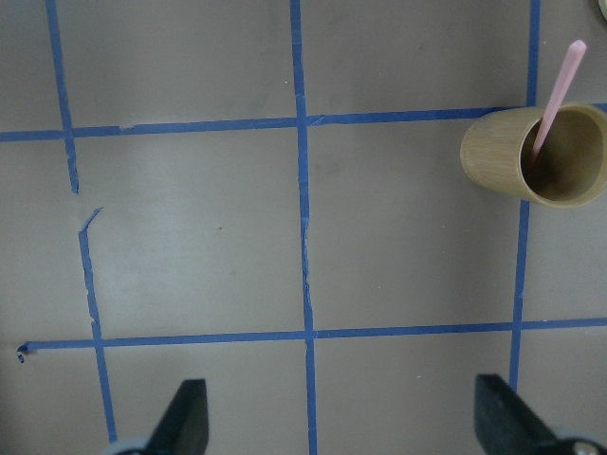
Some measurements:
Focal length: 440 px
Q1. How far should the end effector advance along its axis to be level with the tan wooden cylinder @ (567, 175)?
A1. 24.9 cm.

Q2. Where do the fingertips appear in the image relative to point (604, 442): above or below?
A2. Above.

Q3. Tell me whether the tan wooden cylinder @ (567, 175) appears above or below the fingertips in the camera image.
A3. Above.

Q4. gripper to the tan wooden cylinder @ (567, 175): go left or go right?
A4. Right.

